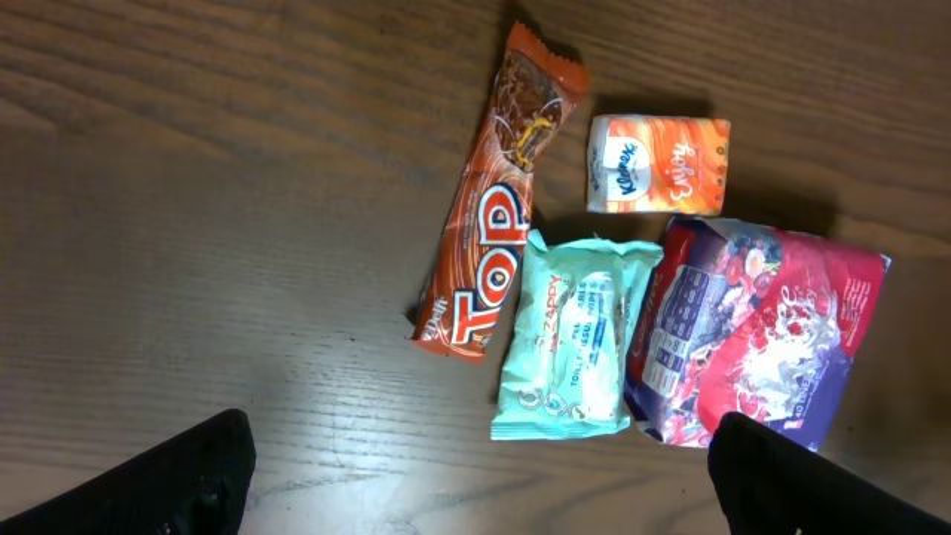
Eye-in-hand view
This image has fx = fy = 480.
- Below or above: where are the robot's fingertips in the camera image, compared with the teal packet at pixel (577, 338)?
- In the camera image, the robot's fingertips are below the teal packet at pixel (577, 338).
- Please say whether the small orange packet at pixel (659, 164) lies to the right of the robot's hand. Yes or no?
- Yes.
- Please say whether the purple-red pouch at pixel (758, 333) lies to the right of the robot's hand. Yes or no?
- Yes.
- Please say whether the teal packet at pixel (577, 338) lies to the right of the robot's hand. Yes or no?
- Yes.
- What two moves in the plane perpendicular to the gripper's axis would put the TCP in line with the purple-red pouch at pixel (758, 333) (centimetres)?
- It's 14.9 centimetres to the right and 7.1 centimetres down.
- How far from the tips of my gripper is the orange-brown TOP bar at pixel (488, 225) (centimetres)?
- The gap is 16.8 centimetres.
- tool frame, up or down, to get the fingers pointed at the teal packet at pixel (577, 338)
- To aim directly at the teal packet at pixel (577, 338), the end effector must shift, in its own frame, down.
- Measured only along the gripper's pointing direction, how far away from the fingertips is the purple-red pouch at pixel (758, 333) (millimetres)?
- 143 millimetres along the approach axis.
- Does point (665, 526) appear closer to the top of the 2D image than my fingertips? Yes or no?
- No.
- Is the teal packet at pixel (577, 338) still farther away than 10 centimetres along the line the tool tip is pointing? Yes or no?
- Yes.
